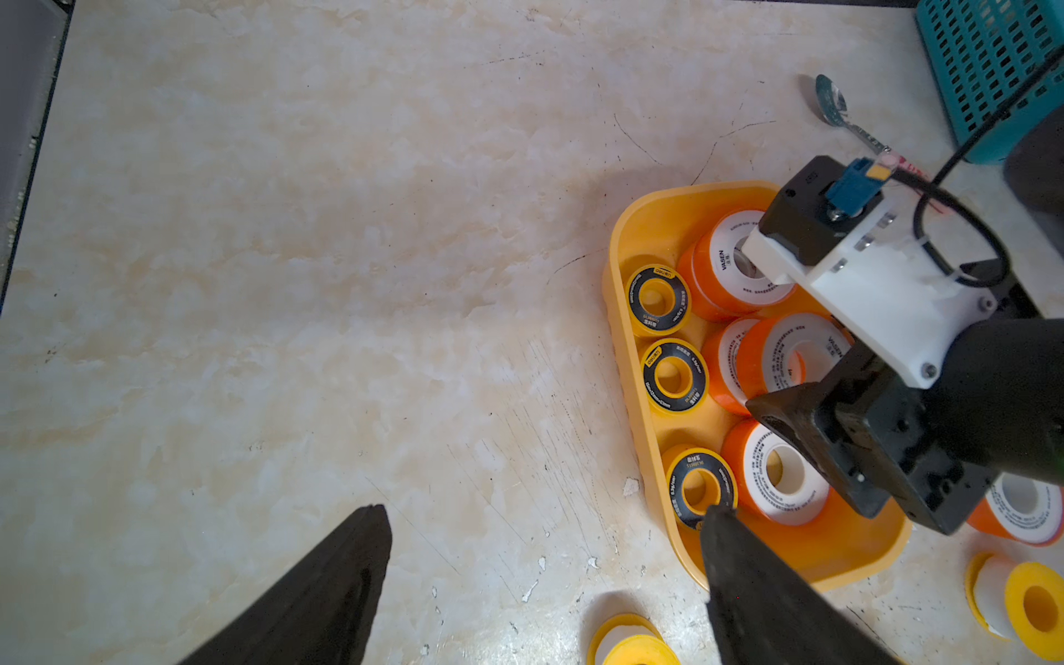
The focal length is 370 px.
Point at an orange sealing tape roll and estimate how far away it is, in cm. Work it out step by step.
Position in the image: (722, 344)
Edges: (723, 406), (732, 323)
Size in the image = √((732 − 723)² + (406 − 323)²) = 83 px
Physical size ≈ 5.8 cm
Distance = focal length × physical size / size in the image = 370 × 5.8 / 83 = 25.9 cm
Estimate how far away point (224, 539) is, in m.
0.243
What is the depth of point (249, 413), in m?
0.261
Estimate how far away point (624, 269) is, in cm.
30.8
